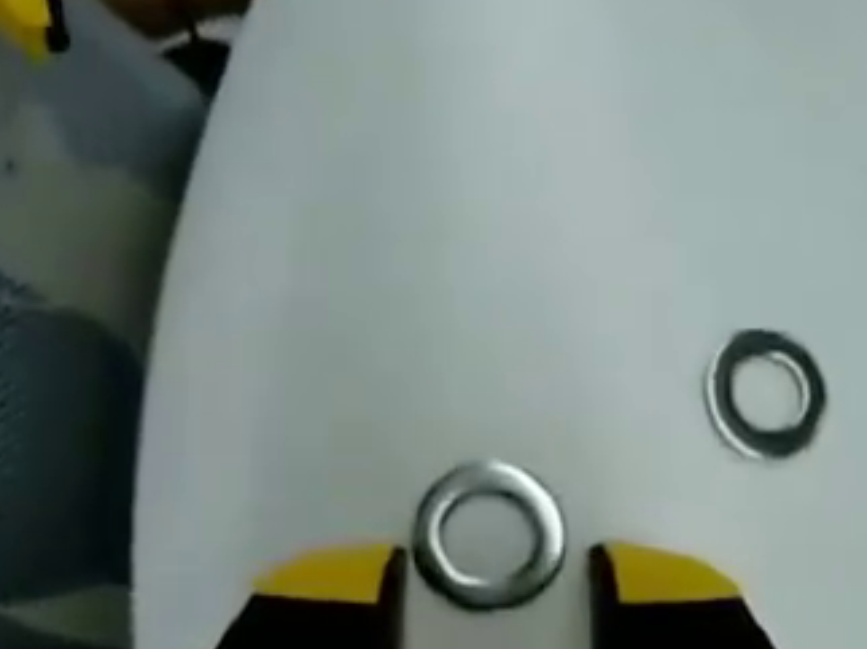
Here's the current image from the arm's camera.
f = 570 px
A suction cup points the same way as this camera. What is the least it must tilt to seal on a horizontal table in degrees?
~27°
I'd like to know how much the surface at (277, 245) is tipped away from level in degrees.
~0°
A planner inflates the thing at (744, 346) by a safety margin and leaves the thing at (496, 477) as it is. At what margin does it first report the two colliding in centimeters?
~4.5 cm
